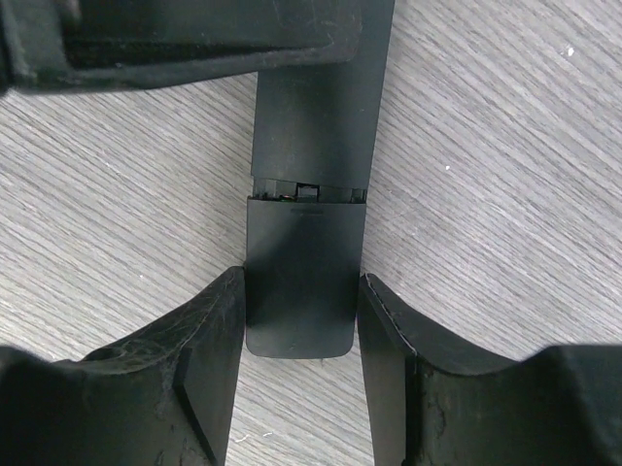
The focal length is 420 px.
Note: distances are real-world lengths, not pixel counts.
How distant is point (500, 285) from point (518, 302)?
0.034ft

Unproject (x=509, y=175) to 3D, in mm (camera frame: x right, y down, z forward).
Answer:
(69, -20, 146)

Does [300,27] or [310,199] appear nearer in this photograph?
[300,27]

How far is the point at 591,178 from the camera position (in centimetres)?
14.7

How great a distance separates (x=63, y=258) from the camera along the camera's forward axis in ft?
0.495

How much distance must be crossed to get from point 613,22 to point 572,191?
0.055m

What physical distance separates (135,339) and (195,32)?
6.0cm

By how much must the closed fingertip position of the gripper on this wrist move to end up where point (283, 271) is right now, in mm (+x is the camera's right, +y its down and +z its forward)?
(-5, -5, -13)

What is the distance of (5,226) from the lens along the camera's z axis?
14.8 centimetres

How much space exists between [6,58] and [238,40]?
4.1 centimetres

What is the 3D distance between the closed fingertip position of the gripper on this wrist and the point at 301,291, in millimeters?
10

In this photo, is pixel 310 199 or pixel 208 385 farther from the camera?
pixel 310 199

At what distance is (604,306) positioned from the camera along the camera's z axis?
16.0 cm

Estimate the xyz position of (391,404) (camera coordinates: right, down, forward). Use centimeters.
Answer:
(1.7, 3.7, 8.9)

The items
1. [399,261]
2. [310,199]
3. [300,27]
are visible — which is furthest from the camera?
[399,261]

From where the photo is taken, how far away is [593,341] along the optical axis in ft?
0.537

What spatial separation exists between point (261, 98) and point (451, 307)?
0.334ft

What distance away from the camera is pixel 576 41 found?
13.6 centimetres

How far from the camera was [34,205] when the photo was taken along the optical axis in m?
0.146

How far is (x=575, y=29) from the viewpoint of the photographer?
135 mm

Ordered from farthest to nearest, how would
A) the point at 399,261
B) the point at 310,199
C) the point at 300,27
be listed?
the point at 399,261 → the point at 310,199 → the point at 300,27

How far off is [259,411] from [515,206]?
126 mm

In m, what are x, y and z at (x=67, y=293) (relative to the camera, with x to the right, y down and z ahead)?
(-0.090, 0.023, 0.155)

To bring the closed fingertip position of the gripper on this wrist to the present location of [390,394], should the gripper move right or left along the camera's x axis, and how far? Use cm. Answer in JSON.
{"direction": "right", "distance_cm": 2.0}

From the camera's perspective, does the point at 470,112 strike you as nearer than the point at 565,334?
Yes

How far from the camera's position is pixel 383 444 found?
9.8 centimetres

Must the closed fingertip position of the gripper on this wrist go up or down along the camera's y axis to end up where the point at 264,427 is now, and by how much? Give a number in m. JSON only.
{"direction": "down", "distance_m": 0.062}
